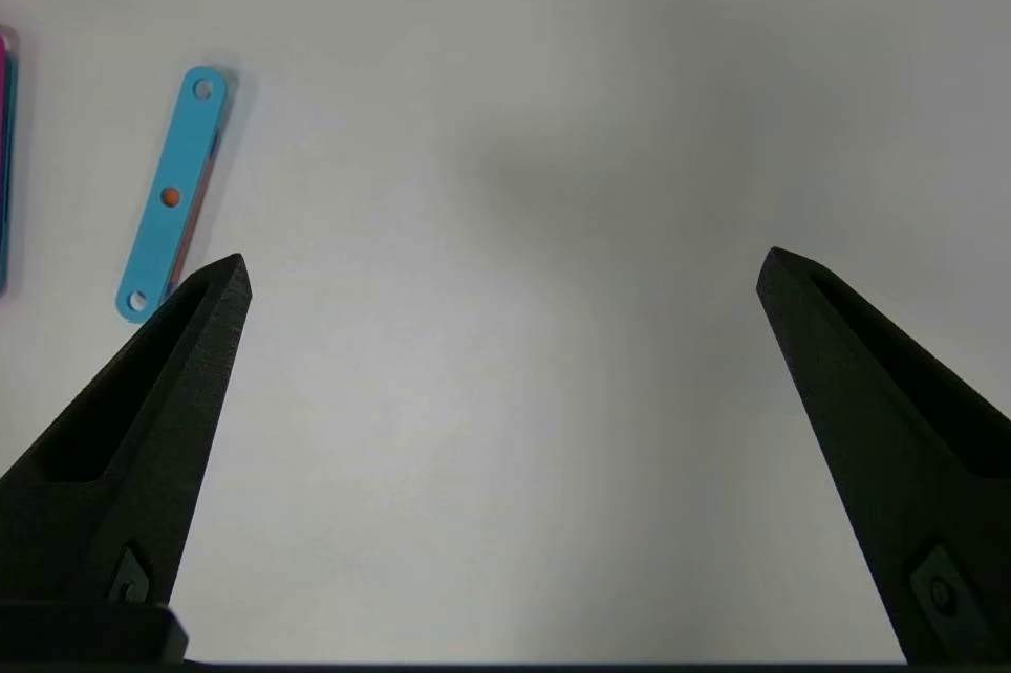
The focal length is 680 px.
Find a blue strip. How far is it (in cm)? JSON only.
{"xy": [197, 115], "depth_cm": 30.2}
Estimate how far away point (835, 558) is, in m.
0.306
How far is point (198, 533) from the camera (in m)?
0.332
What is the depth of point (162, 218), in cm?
30.8
